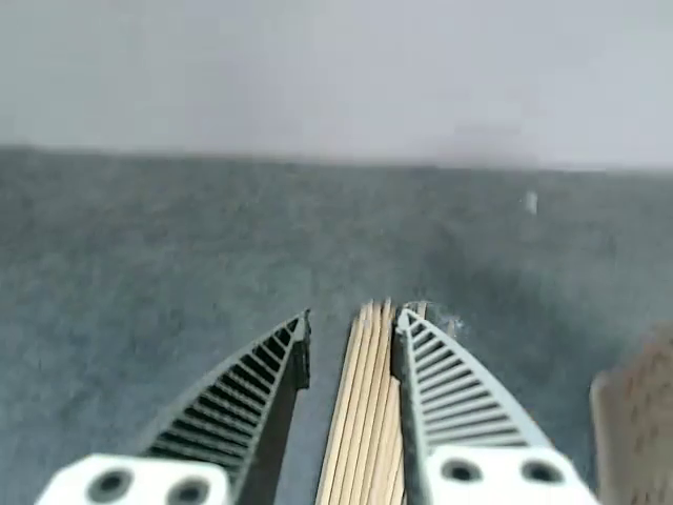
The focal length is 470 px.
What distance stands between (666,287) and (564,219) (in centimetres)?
8.6

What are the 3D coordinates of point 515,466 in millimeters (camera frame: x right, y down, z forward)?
(28, 33, 74)

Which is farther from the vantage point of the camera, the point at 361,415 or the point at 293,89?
the point at 293,89

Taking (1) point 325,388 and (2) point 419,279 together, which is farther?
(2) point 419,279

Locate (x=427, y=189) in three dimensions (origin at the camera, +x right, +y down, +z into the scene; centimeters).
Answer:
(8.1, -5.5, 42.0)

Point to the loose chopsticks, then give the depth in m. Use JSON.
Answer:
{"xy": [364, 421], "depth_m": 0.295}

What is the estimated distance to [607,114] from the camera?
379mm

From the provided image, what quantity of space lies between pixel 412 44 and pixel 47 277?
34.6 centimetres

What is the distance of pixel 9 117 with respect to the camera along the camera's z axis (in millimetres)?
468

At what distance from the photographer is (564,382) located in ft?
1.003

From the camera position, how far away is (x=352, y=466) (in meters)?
0.280

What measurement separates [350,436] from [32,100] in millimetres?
420

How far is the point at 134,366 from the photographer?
0.340m

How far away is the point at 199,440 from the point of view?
8.5 centimetres

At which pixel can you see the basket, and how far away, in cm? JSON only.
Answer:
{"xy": [635, 421], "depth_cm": 24.3}

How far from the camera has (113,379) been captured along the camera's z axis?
1.099 feet

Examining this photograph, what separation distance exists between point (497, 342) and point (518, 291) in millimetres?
46

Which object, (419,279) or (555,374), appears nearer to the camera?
(555,374)

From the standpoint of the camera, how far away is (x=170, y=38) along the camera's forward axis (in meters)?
0.377
